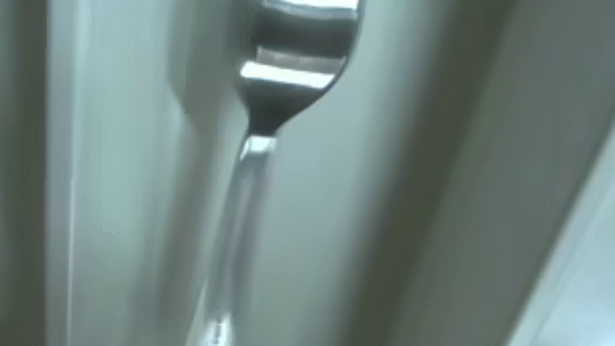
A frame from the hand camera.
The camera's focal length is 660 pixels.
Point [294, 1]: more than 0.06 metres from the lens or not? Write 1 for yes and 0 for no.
1
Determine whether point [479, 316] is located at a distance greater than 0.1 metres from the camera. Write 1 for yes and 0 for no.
1
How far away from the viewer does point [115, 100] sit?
0.150 metres
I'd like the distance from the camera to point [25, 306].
0.215 metres
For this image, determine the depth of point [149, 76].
0.163 metres
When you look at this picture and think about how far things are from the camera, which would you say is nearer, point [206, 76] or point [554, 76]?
Point [554, 76]
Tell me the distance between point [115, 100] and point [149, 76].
0.015 metres
